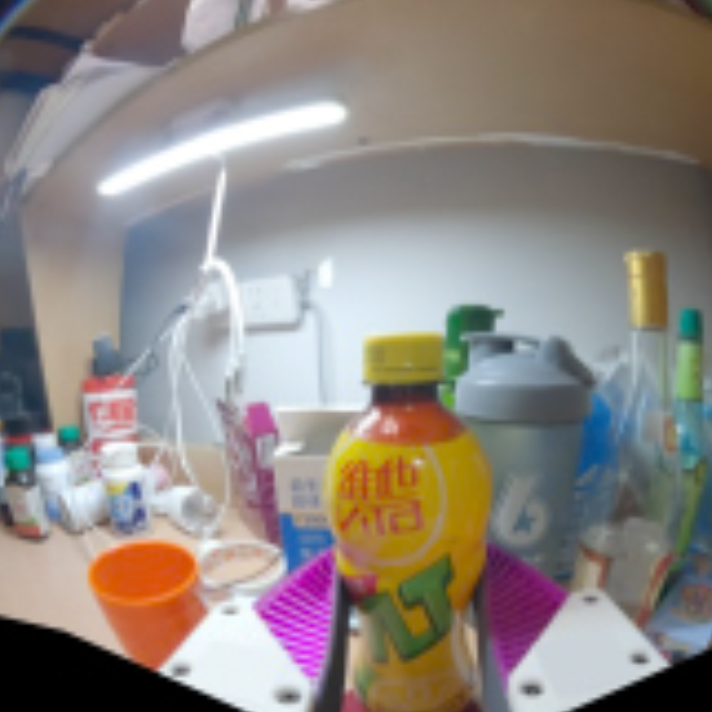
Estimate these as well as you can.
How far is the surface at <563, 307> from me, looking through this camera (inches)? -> 20 in.
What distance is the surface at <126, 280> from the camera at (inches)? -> 29 in.
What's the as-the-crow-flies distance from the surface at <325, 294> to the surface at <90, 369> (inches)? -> 17 in.
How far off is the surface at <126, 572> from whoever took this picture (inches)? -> 7 in.
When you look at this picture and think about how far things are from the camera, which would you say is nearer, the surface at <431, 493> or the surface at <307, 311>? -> The surface at <431, 493>.
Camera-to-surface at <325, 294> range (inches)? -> 24 in.
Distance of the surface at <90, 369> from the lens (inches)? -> 22 in.
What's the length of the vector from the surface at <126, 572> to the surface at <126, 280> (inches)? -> 28 in.
